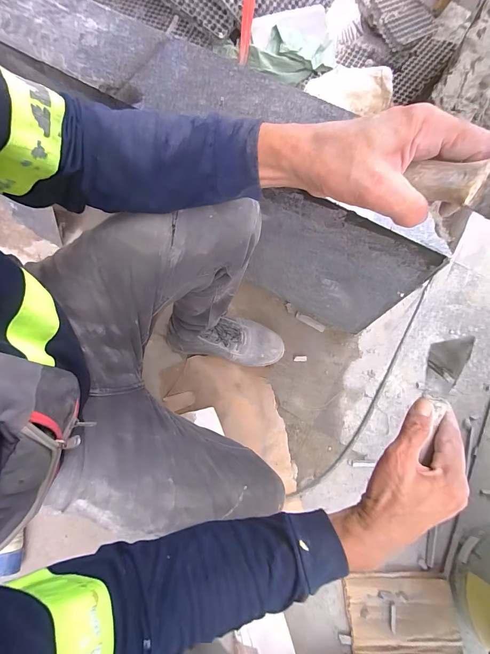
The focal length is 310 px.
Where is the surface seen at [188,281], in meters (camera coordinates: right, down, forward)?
(-0.073, -0.058, 0.403)

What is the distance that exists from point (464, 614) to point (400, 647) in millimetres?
148

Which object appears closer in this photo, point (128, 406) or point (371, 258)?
point (128, 406)

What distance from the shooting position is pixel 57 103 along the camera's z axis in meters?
0.26

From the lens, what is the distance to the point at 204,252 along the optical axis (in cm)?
35.9

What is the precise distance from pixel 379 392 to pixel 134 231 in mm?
698

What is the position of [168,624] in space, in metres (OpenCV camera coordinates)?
(-0.061, 0.238, 0.250)

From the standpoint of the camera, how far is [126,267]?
37.7cm

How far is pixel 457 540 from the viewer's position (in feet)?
2.33

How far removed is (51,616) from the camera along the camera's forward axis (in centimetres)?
20.2

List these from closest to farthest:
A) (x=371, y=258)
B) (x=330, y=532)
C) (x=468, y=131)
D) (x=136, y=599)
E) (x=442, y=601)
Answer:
(x=468, y=131)
(x=136, y=599)
(x=330, y=532)
(x=371, y=258)
(x=442, y=601)

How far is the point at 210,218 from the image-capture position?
338 mm

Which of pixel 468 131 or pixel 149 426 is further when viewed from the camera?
pixel 149 426

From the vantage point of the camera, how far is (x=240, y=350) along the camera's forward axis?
2.440ft

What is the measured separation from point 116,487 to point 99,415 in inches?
3.93

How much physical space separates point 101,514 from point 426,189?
1.735 feet

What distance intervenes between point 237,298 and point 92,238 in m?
0.49

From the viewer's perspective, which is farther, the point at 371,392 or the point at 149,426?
the point at 371,392

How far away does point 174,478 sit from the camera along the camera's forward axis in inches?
17.44

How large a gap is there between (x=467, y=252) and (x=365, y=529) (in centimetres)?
94.4

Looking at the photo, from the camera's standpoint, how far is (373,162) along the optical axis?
0.723ft

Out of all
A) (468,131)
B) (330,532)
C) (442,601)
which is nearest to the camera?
(468,131)

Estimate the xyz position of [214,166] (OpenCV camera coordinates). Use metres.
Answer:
(-0.027, -0.139, 0.271)
